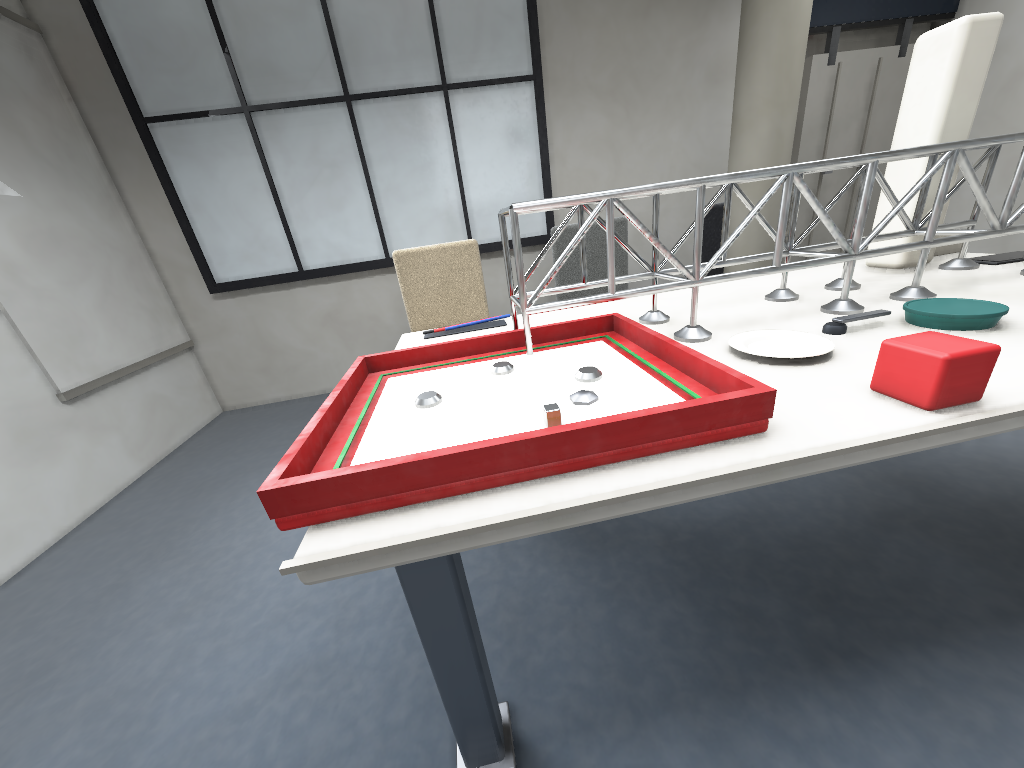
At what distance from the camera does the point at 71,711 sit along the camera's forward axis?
1.035 m

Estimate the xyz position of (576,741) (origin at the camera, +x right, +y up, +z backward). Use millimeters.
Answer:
(144, -798, -832)

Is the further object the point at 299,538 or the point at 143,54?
the point at 143,54

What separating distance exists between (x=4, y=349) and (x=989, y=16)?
378.2cm

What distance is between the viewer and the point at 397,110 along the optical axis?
2.405m

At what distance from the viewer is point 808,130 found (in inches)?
107.25

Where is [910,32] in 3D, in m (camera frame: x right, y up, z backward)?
(2.761, 2.435, -2.583)

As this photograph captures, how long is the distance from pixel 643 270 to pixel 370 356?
107.12 inches

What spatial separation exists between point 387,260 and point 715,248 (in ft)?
7.359

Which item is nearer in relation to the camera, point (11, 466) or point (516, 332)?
point (516, 332)

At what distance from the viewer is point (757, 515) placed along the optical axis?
1.340 m

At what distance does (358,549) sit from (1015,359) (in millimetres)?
1105

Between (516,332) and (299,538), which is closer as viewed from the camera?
(516,332)

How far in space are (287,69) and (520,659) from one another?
3.228m

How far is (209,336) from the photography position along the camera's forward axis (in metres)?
2.781

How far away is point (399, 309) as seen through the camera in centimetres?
291.1

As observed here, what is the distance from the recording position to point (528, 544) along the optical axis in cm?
135.7

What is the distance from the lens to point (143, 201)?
2422 millimetres

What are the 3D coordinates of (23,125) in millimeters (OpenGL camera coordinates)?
(-2493, 1319, -1903)

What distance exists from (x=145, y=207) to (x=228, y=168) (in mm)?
623

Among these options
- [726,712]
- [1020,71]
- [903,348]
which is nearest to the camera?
[903,348]

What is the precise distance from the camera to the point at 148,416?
2.331 meters

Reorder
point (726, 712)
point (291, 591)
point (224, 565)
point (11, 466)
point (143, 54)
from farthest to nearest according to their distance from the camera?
1. point (143, 54)
2. point (11, 466)
3. point (224, 565)
4. point (291, 591)
5. point (726, 712)
